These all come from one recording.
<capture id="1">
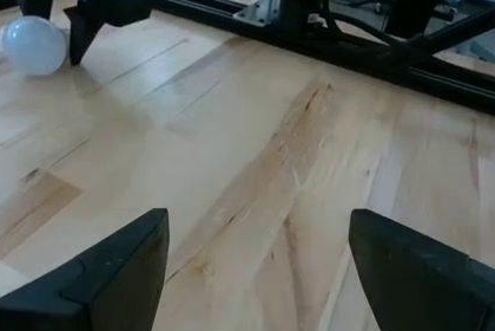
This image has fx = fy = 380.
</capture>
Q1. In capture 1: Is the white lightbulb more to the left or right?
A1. left

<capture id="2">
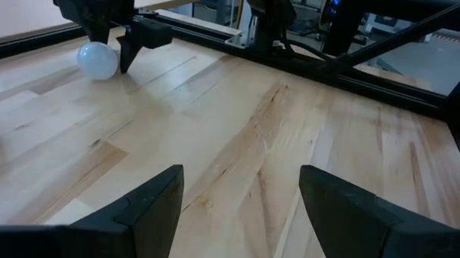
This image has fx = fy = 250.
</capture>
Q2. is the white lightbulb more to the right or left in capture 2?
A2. left

